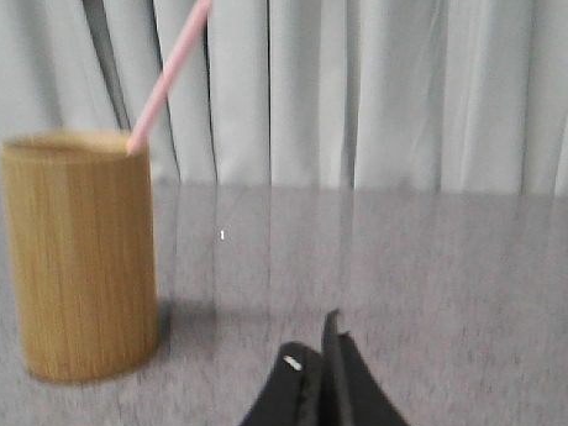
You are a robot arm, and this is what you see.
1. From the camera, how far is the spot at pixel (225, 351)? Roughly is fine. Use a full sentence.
Judging by eye, the spot at pixel (225, 351) is 39 cm from the camera.
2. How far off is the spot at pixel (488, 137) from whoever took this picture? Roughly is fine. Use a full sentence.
Looking through the camera, the spot at pixel (488, 137) is about 75 cm away.
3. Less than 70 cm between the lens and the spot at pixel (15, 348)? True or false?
true
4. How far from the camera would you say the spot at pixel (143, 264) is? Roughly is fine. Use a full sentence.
The camera sees the spot at pixel (143, 264) at a depth of 37 cm.
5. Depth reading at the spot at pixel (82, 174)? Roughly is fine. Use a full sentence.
From where the picture was taken, the spot at pixel (82, 174) is about 33 cm away.
